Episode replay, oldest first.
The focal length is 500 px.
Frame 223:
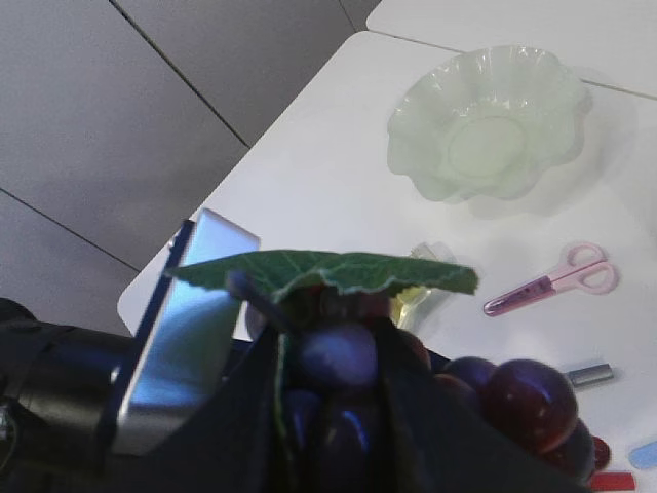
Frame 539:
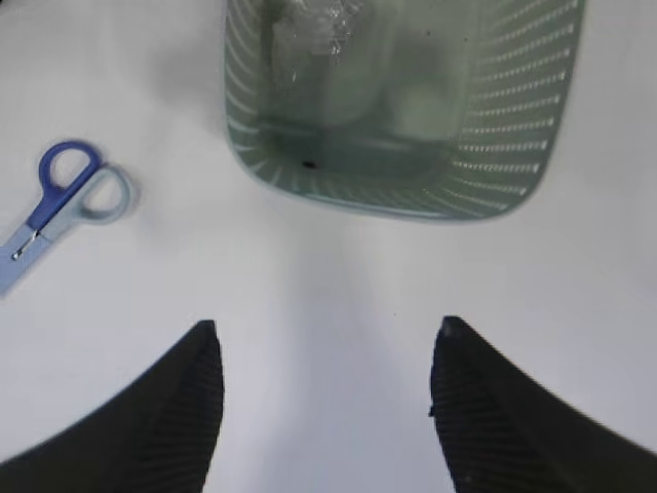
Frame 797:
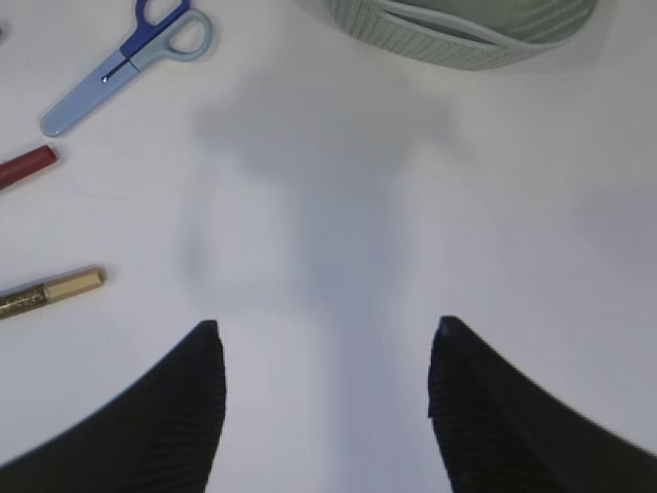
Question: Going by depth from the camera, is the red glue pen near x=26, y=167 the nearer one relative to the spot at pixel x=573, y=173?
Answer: Yes

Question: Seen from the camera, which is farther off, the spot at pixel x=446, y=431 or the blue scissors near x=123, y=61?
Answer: The blue scissors near x=123, y=61

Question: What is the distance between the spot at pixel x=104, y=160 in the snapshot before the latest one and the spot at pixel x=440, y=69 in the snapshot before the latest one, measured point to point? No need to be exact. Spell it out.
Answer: Twenty-one centimetres

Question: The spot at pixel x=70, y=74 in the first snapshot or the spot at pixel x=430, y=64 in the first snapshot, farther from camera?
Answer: The spot at pixel x=70, y=74 in the first snapshot

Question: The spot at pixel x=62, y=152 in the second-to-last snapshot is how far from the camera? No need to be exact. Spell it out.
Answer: Twenty-nine centimetres

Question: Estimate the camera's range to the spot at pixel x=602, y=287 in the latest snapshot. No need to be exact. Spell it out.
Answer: Thirty-six centimetres

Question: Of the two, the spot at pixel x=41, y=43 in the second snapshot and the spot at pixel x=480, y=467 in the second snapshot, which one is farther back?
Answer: The spot at pixel x=41, y=43 in the second snapshot

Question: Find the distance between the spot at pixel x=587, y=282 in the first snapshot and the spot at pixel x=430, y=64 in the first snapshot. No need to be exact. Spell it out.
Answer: Forty-one centimetres

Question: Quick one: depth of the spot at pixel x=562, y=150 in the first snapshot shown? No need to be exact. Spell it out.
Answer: Fifty-six centimetres

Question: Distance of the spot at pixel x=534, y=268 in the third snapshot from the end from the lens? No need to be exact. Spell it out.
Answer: Fifty-one centimetres

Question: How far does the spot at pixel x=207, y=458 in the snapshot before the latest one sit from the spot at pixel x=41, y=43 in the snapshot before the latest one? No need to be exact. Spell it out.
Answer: Twenty-seven centimetres

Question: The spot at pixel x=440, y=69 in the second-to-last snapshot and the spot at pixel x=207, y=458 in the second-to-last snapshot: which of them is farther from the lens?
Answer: The spot at pixel x=440, y=69 in the second-to-last snapshot

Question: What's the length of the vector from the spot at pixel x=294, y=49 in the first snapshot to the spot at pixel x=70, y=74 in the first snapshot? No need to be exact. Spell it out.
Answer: Fifty-two centimetres

